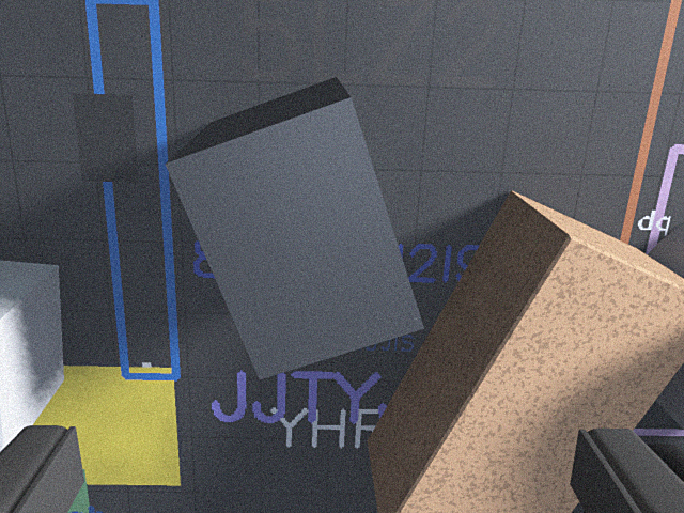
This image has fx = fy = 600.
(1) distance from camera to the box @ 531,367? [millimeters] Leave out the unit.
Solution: 177
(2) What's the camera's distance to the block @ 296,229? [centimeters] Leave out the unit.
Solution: 14.0
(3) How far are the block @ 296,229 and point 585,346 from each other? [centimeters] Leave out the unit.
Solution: 9.4
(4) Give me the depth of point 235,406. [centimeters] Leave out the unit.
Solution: 23.6
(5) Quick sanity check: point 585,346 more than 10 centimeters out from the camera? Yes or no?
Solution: yes
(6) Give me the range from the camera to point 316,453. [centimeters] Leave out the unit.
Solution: 24.5
